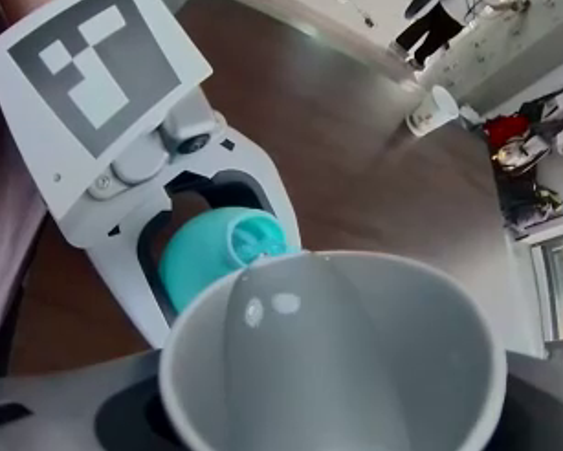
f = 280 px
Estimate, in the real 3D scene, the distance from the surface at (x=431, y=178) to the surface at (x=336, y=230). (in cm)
25 cm
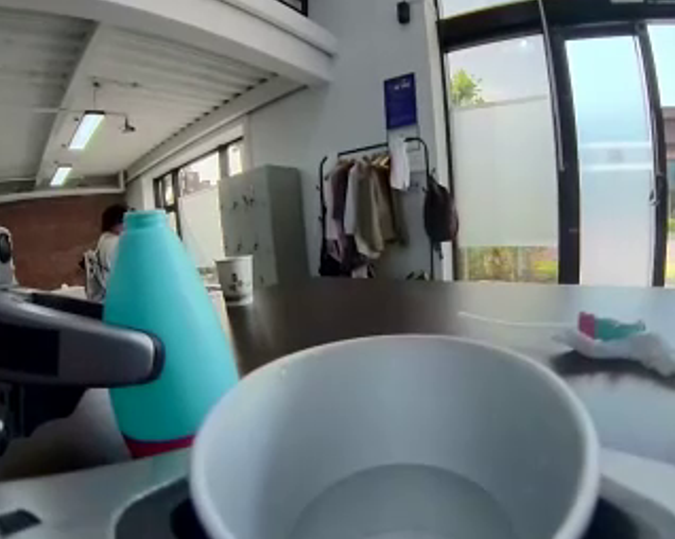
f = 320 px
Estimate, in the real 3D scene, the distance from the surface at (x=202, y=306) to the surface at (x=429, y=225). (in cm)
213 cm
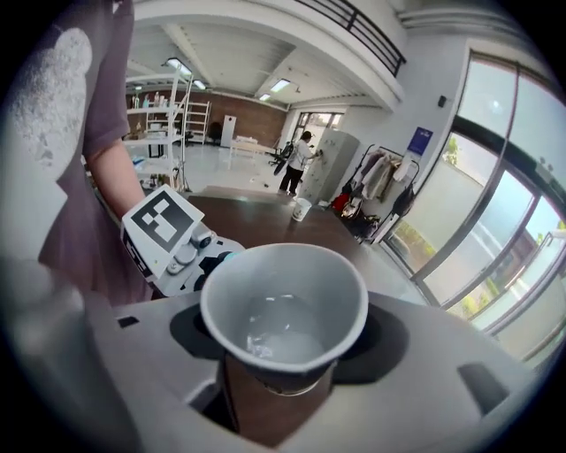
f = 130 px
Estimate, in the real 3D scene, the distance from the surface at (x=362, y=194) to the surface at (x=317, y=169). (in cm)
145 cm
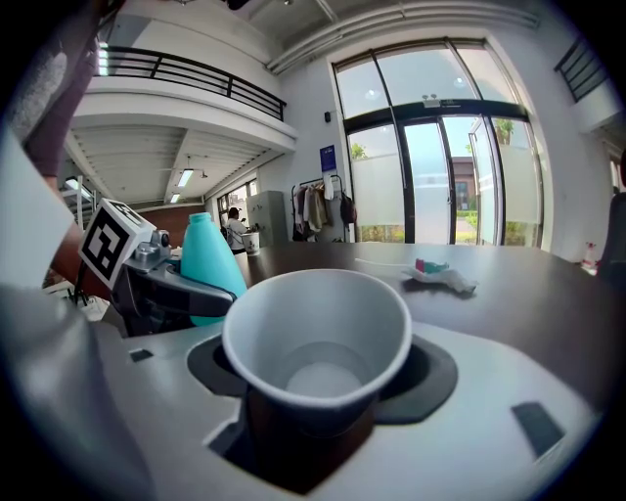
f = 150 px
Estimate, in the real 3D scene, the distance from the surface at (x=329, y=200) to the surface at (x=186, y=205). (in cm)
631 cm
